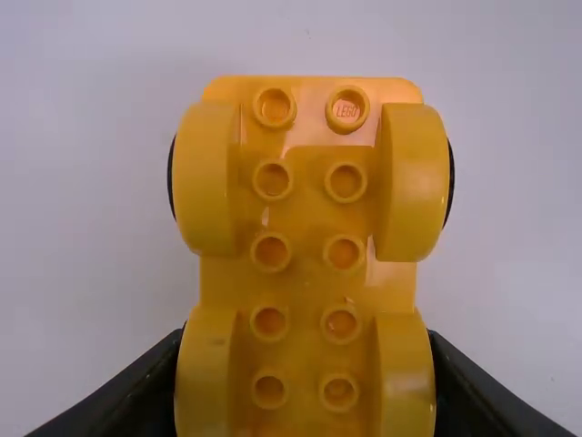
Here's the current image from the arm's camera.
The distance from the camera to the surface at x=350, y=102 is 8.1cm.
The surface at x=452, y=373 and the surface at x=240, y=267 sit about 5.1cm from each other.
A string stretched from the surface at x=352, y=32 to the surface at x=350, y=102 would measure 7.6cm.
